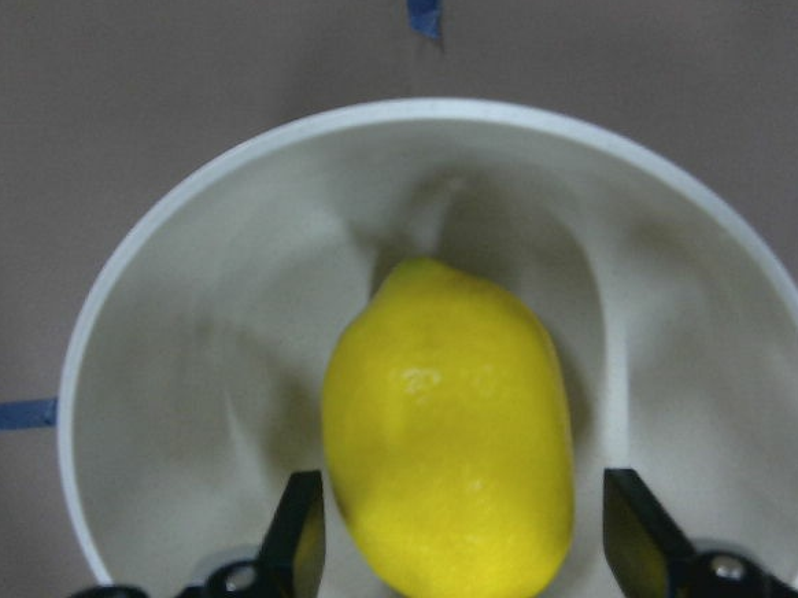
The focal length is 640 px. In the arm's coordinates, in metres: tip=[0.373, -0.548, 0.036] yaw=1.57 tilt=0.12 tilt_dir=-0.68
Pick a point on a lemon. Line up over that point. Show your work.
Lemon: pixel (446, 434)
Spot straight below the gripper: (461, 498)
Error right in the picture ~ -0.002 m
Error up in the picture ~ 0.027 m
Picture right, in the arm's axes = (cos(yaw), sin(yaw)) = (cos(1.57), sin(1.57)) = (0.001, 1.000)
Picture up, in the arm's axes = (-sin(yaw), cos(yaw)) = (-1.000, 0.001)
Move = error right * picture right + error up * picture up = -0.002 * (0.001, 1.000) + 0.027 * (-1.000, 0.001) = (-0.027, -0.002) m
New position = tip + move = (0.373, -0.548) + (-0.027, -0.002) = (0.346, -0.550) m
Length of the move = sqrt((-0.027)**2 + (-0.002)**2) = 0.027 m
Lined up before moving (within 0.02 m)? 0.027 >= 0.02, so no
